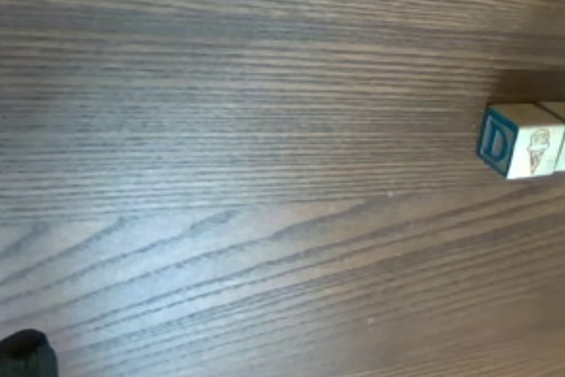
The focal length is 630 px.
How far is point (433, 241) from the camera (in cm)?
35.5
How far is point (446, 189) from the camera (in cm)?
34.3
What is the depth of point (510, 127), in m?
0.310
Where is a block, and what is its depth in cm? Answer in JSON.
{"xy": [521, 131], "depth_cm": 30.5}
